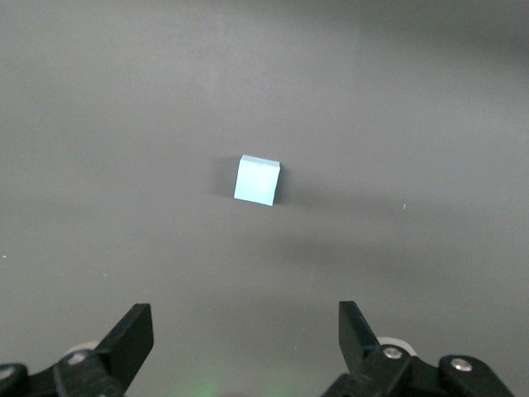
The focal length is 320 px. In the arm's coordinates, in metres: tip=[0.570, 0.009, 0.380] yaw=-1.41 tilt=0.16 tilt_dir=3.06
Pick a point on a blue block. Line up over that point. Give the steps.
Blue block: at (258, 175)
Spot straight below the gripper: (268, 192)
Gap right in the picture ~ -0.014 m
Gap up in the picture ~ 0.025 m
Picture right, in the arm's axes = (cos(yaw), sin(yaw)) = (cos(-1.41), sin(-1.41)) = (0.160, -0.987)
Picture up, in the arm's axes = (-sin(yaw), cos(yaw)) = (0.987, 0.160)
Move = gap right * picture right + gap up * picture up = -0.014 * (0.160, -0.987) + 0.025 * (0.987, 0.160) = (0.022, 0.018) m
Target = tip + move = (0.570, 0.009) + (0.022, 0.018) = (0.592, 0.027) m
Length of the move = sqrt(0.022**2 + 0.018**2) = 0.028 m
Lined up before the move (within 0.02 m)? 0.028 >= 0.02, so no
